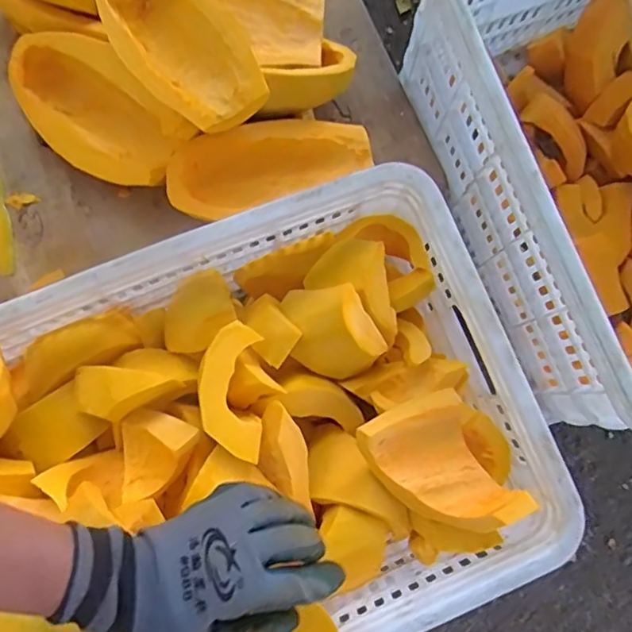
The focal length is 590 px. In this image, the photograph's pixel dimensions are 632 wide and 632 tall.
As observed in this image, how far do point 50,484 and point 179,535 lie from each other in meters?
0.19

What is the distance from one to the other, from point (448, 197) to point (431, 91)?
124mm

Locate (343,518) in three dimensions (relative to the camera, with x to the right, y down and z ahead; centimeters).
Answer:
(2.4, 17.5, 51.1)

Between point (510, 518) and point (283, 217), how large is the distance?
30.3 cm

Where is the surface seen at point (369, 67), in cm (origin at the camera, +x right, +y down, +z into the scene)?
(6.7, -31.2, 74.2)

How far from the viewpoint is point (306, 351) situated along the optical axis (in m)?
0.53

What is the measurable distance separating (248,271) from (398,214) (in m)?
0.16

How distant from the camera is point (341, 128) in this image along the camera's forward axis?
2.166ft

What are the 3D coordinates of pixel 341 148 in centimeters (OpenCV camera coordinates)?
(2.8, -18.9, 66.5)

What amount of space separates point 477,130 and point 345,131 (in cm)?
14.4

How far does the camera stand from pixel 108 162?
67.2 centimetres

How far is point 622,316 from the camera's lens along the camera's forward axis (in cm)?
72.5

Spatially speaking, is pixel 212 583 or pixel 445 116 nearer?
pixel 212 583

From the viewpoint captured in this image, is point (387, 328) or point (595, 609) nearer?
point (387, 328)

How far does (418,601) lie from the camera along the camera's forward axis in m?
0.47

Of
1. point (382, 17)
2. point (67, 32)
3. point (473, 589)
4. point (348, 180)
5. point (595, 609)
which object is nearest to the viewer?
point (473, 589)

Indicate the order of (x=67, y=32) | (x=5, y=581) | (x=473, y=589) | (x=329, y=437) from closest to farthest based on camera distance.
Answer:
(x=5, y=581) < (x=473, y=589) < (x=329, y=437) < (x=67, y=32)

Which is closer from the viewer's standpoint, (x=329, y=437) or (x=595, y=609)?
(x=329, y=437)

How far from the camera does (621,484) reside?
100.5cm

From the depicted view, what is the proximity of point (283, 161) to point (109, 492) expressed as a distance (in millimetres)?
396

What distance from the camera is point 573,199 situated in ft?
2.45

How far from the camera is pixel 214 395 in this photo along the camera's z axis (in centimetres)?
50.0

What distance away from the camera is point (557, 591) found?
3.222 ft
